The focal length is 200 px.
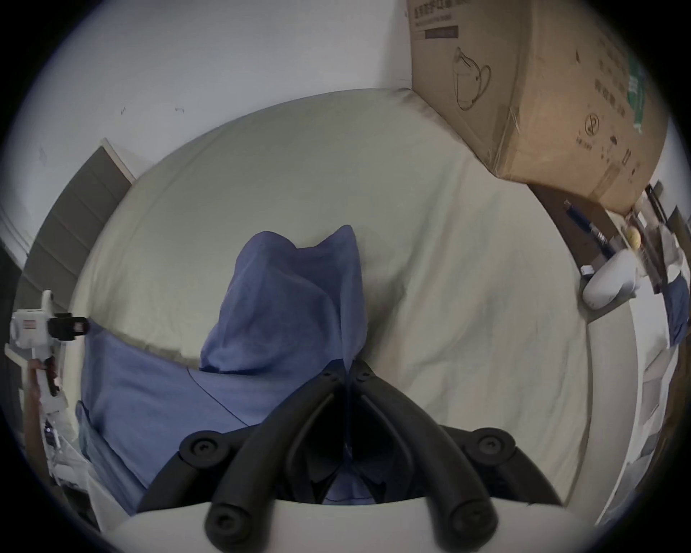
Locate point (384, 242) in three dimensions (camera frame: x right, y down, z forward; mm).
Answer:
(34, -30, 177)

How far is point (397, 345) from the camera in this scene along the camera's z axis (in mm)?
133

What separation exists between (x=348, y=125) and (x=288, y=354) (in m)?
0.394

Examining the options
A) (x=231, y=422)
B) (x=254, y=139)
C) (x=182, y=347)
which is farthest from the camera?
(x=254, y=139)

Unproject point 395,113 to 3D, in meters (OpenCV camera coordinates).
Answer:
(0.108, -0.354, 0.344)

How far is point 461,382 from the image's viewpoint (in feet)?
0.372

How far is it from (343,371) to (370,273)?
9.0 cm

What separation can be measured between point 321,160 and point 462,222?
20.7 centimetres

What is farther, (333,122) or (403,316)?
(333,122)

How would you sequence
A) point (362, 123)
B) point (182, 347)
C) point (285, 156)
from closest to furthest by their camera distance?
point (182, 347) < point (285, 156) < point (362, 123)

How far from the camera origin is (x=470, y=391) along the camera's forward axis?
0.109m

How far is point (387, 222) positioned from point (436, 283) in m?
0.074

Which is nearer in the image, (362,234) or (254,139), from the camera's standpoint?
(362,234)

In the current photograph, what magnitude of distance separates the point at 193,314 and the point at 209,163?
1.253ft

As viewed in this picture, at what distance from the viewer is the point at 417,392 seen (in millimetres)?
116

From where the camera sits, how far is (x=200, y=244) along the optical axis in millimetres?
217

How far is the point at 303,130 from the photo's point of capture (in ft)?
1.111

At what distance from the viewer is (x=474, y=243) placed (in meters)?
0.164

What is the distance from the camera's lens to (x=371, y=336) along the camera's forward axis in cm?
13.9

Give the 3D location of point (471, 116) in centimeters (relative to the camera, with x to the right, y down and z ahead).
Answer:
(21.2, -26.9, 23.0)

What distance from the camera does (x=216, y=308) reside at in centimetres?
16.9

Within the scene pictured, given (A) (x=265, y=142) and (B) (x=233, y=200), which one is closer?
(B) (x=233, y=200)

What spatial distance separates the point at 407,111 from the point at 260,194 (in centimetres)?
38.2
